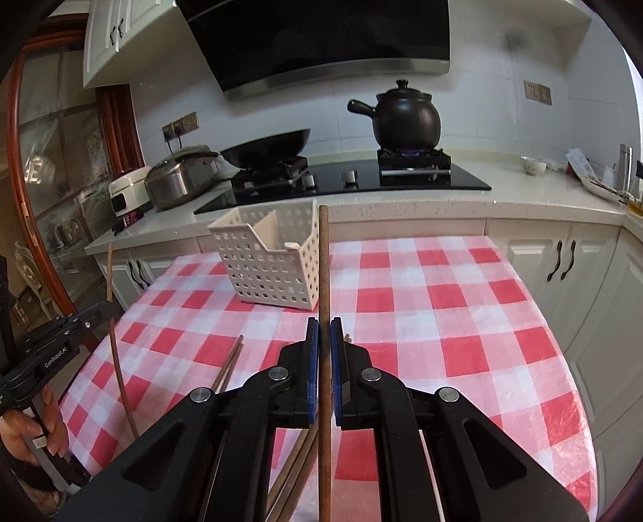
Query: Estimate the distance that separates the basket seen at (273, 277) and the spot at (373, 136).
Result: Approximately 84.0 centimetres.
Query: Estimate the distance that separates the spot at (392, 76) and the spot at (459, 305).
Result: Approximately 93.4 centimetres.
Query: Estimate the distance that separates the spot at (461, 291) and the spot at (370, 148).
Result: Approximately 80.5 centimetres.
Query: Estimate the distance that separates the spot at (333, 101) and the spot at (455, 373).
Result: Approximately 102.1 centimetres.
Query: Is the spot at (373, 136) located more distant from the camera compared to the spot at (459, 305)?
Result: Yes.
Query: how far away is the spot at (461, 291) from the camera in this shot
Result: Roughly 34.7 centimetres from the viewpoint.
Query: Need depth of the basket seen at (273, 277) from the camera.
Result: Depth: 35.4 centimetres.
